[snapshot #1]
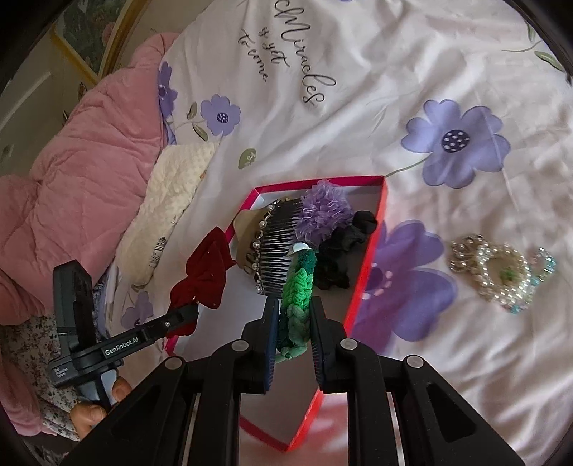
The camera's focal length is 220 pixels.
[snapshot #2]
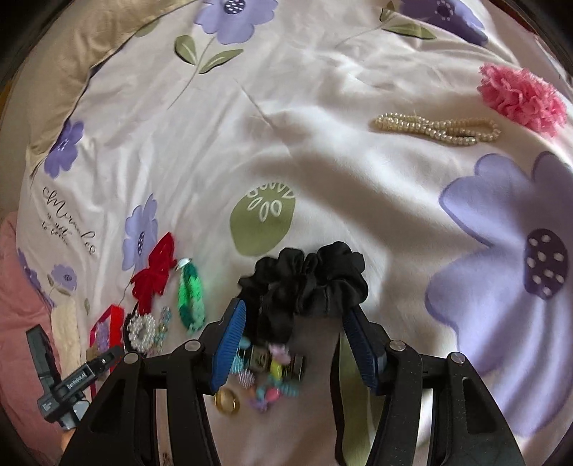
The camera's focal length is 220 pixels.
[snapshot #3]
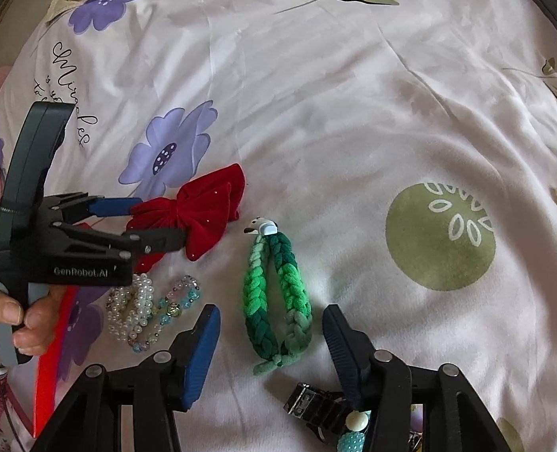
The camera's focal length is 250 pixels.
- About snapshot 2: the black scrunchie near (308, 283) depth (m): 0.11
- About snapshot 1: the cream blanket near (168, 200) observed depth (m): 0.50
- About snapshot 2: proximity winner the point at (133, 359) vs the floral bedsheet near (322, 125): point at (133, 359)
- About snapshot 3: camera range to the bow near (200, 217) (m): 0.18
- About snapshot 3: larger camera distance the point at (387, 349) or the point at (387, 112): point at (387, 112)
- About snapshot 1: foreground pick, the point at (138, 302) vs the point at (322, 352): point at (322, 352)
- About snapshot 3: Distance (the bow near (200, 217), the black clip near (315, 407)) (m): 0.15
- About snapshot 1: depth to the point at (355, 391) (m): 0.05
